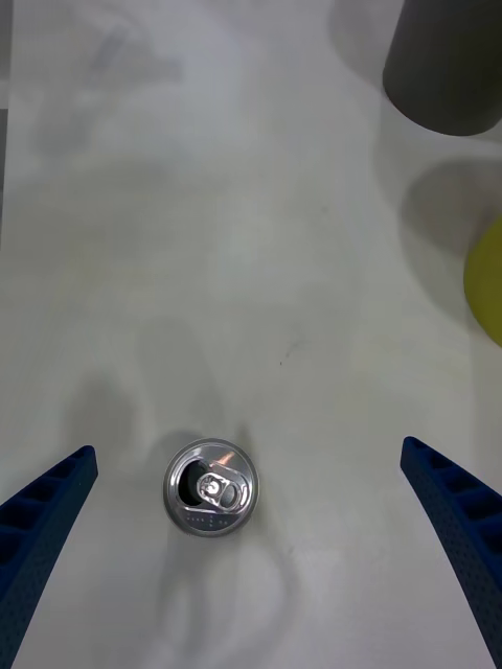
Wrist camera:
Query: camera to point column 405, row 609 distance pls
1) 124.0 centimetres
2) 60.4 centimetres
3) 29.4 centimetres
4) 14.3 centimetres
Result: 3) 29.4 centimetres
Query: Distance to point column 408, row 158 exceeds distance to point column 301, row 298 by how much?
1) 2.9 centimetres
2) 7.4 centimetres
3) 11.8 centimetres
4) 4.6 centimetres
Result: 2) 7.4 centimetres
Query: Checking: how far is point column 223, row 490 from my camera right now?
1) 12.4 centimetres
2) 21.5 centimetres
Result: 2) 21.5 centimetres
